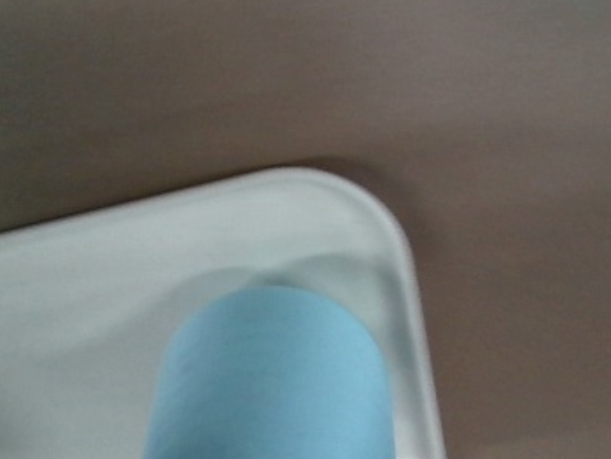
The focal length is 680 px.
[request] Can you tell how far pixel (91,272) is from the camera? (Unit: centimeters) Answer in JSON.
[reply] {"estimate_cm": 20.8}
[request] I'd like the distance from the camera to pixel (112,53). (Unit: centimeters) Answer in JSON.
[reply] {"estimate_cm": 18.9}
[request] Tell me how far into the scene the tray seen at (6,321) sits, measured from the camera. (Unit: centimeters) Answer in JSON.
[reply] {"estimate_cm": 21.2}
